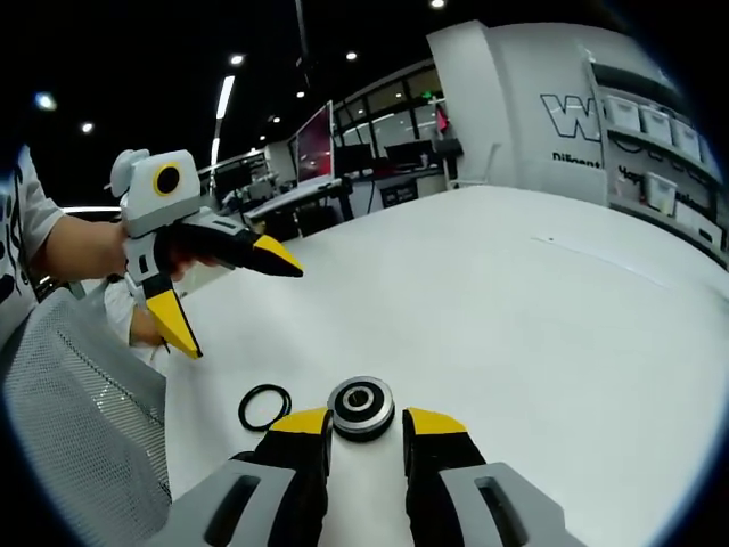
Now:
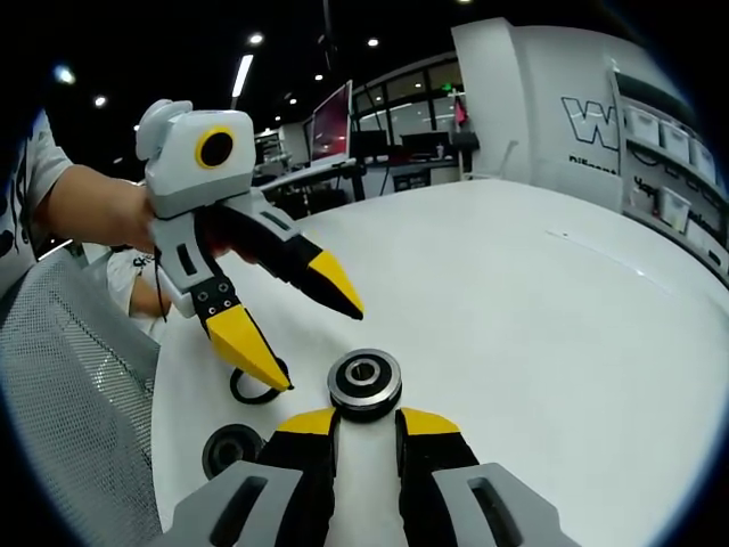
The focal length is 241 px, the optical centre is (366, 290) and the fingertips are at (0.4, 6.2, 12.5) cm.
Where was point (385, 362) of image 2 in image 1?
[378, 388]
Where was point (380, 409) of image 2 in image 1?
[375, 430]
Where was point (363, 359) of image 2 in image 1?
[358, 387]
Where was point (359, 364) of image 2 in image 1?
[354, 391]
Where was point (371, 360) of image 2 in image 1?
[365, 387]
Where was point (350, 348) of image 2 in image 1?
[346, 376]
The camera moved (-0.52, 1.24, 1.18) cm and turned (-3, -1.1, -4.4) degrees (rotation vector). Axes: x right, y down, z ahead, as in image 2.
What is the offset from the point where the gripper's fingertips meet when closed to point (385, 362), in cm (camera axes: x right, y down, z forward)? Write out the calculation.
Match in image 1: (378, 388)
Lens distortion: too large to triangulate
Estimated depth ≈ 13.4 cm
Right of the camera ≈ 1.1 cm
Down from the camera ≈ 4.2 cm
From the fingertips = (right, down, depth) - fingertips = (1.1, 4.2, 13.4) - (0.4, 6.2, 12.5) = (0.7, -2.0, 0.9) cm
Between the fingers? no
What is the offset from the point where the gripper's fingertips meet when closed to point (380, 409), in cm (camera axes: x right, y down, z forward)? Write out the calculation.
Match in image 1: (375, 430)
Lens distortion: too large to triangulate
Estimated depth ≈ 11.7 cm
Right of the camera ≈ 0.7 cm
Down from the camera ≈ 6.3 cm
From the fingertips = (right, down, depth) - fingertips = (0.7, 6.3, 11.7) - (0.4, 6.2, 12.5) = (0.3, 0.1, -0.8) cm
Between the fingers? yes
